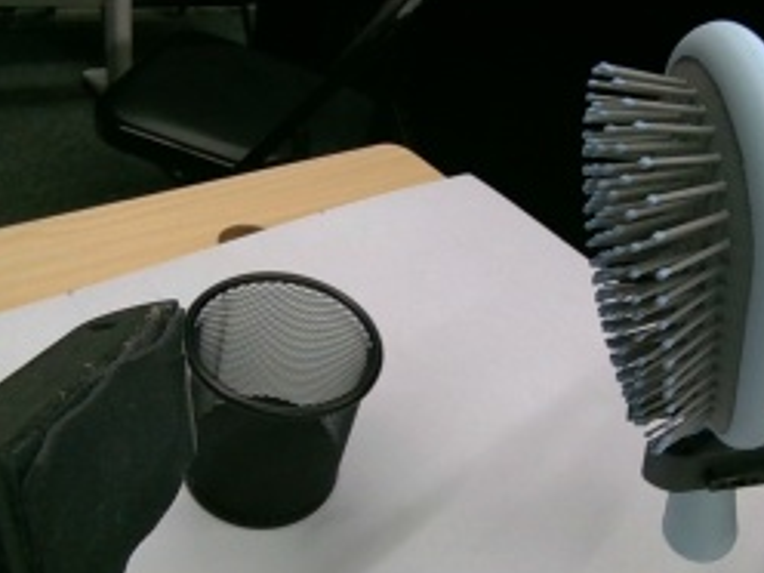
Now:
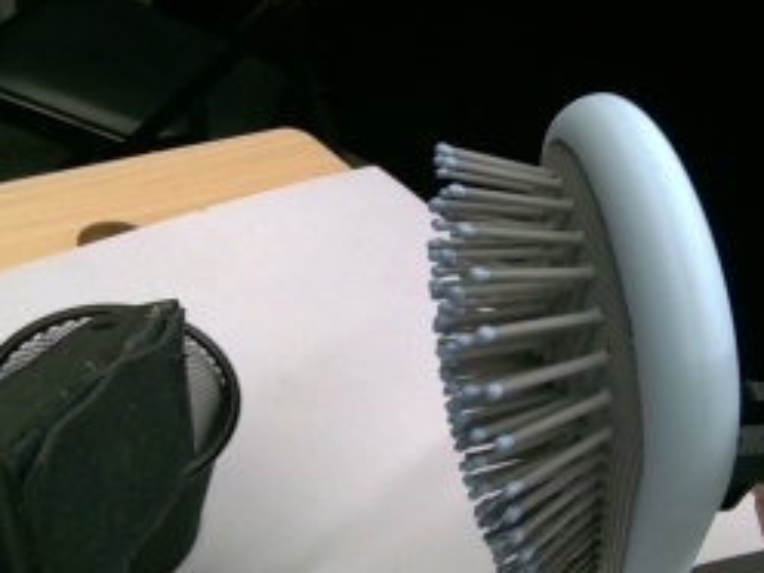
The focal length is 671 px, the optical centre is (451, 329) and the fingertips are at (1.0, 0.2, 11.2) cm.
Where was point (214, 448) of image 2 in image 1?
[356, 394]
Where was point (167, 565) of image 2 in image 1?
[314, 500]
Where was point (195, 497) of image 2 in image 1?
[335, 441]
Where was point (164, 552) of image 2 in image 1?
[307, 491]
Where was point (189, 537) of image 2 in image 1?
[330, 477]
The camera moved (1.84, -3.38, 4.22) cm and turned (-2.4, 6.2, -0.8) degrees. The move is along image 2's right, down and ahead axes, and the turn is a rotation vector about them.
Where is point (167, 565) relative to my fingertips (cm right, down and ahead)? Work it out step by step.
In image 1: (314, 500)
Lens distortion: small
Corrected for the turn = (314, 500) rotated by (2.4, -6.2, 0.8) degrees = (236, 472)
Disparity in y = 472 - 565 = -93 px
Pixels from centre = 472 - 329 = 143 px
Depth = (focal length * move down - pixels from centre * move ahead) / disparity = (671 * (-3.38) - 143 * 4.22) / (-93) = (-2267.98 - 603.46) / (-93) = -2871.44 / (-93) = 30.9 cm
Right of the camera = (x - centre x) * depth / focal length = (167 - 451) * 30.9 / 671 = -13.1 cm
Down from the camera = (y - centre y) * depth / focal length = (565 - 329) * 30.9 / 671 = 10.9 cm
Offset = (right, down, depth) - fingertips = (-13.1, 10.9, 30.9) - (1.0, 0.2, 11.2) = (-14.1, 10.7, 19.7) cm
Between the fingers? no
